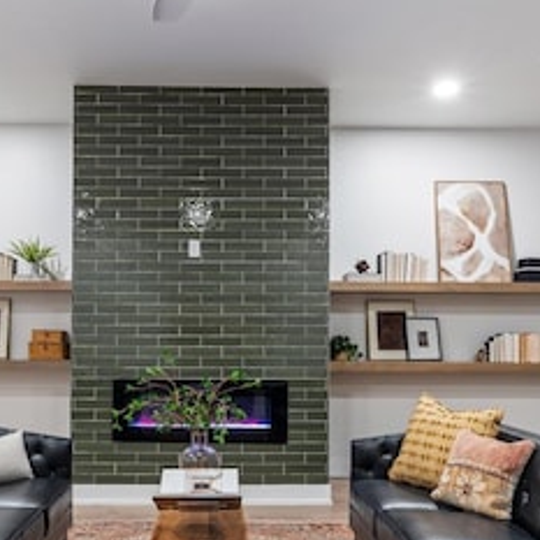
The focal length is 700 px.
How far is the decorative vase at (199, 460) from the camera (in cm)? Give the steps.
Edges: (199, 427), (199, 493)
Actual size ≈ 30.4 cm
Size in the image = 493 - 427 = 66 px
Distance = focal length * actual size / size in the image = 700 * 30.4 / 66 = 322.4 cm
